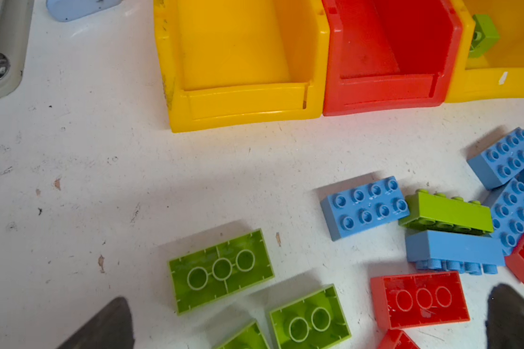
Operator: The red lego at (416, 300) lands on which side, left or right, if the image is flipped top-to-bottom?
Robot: right
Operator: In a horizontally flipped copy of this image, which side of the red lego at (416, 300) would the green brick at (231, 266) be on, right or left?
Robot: right
